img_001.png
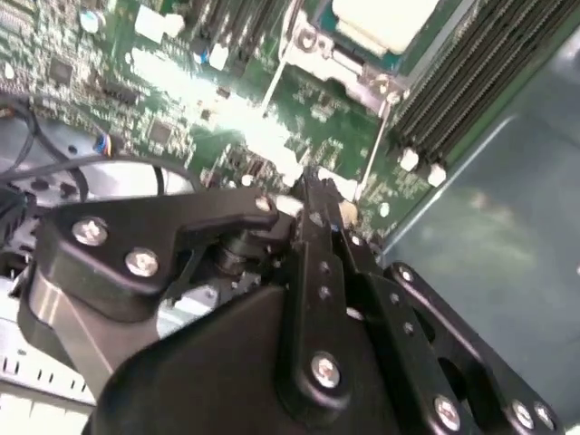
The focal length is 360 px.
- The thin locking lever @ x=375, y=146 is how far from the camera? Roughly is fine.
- I'd estimate 21 centimetres.
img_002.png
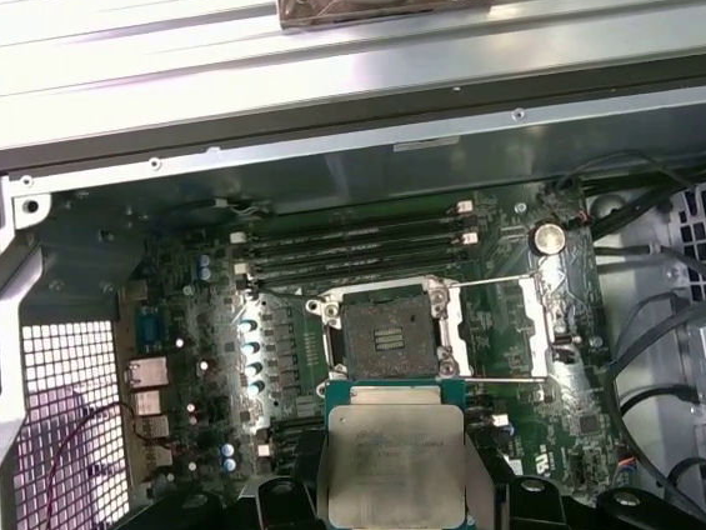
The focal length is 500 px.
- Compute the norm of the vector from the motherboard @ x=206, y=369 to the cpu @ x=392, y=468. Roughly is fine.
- That's roughly 20 centimetres.
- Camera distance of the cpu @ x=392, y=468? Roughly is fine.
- Estimated at 16 centimetres.
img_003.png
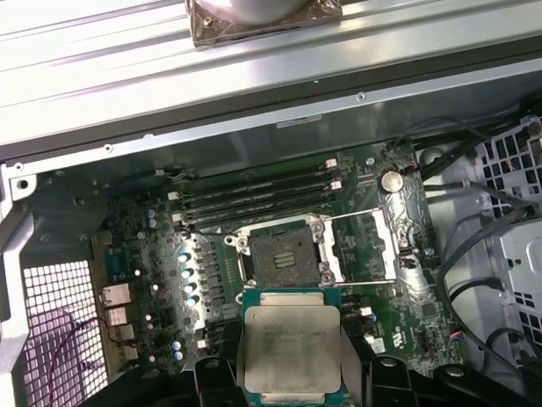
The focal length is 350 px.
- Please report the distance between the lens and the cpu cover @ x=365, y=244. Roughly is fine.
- It's roughly 33 centimetres from the lens.
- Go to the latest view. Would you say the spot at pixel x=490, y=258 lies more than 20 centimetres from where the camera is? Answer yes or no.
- Yes.
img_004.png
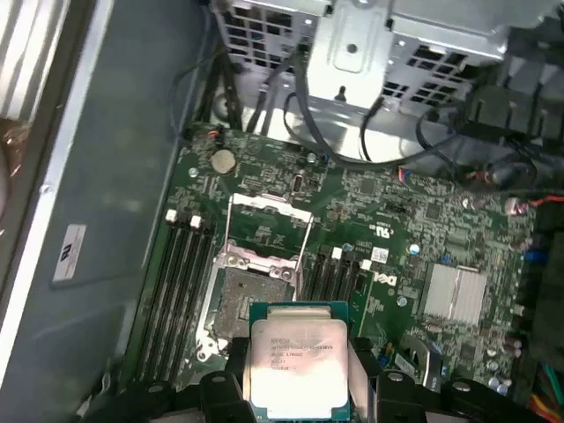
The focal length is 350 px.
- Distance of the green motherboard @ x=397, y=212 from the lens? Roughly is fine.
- I'd say 29 centimetres.
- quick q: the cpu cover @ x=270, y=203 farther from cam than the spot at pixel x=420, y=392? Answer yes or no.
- Yes.
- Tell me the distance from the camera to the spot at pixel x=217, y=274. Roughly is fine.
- 29 centimetres or so.
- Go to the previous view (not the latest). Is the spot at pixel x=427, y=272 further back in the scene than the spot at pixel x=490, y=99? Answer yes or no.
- Yes.
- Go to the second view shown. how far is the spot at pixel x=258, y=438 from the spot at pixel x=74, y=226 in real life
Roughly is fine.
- Looks like 16 centimetres.
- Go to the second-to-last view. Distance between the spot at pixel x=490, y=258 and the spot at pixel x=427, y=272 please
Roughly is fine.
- Estimated: 7 centimetres.
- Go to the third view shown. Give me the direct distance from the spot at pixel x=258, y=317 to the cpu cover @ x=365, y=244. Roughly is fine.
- Roughly 19 centimetres.
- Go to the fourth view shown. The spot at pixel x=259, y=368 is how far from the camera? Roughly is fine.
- Approximately 15 centimetres.
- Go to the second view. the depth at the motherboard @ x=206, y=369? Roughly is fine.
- 33 centimetres.
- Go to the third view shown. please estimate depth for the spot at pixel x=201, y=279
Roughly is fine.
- Depth: 33 centimetres.
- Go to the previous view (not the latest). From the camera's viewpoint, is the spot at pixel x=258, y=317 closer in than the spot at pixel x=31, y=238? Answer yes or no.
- Yes.
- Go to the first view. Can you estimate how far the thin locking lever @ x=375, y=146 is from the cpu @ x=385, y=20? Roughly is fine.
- Estimated: 7 centimetres.
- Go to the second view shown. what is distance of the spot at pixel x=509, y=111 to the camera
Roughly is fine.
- Somewhere near 18 centimetres.
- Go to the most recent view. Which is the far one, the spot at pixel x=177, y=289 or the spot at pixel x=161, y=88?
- The more distant is the spot at pixel x=177, y=289.
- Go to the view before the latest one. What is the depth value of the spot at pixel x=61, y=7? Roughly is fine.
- The depth is 37 centimetres.
